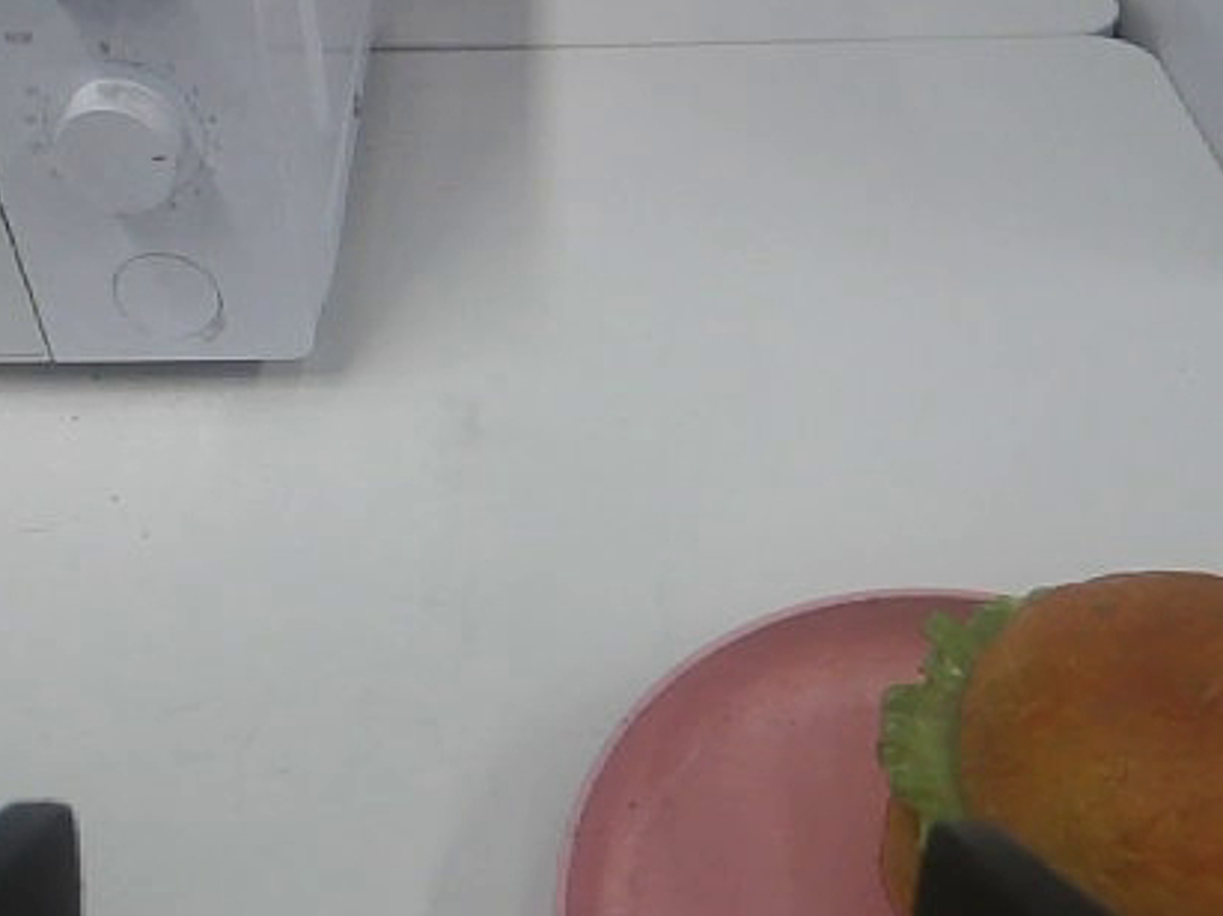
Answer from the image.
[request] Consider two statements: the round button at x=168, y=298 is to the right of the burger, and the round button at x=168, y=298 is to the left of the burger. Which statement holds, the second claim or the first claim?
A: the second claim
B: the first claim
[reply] A
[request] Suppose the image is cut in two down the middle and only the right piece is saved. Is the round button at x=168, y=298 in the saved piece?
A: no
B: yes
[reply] A
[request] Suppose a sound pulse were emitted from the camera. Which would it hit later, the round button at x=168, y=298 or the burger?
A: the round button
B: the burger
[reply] A
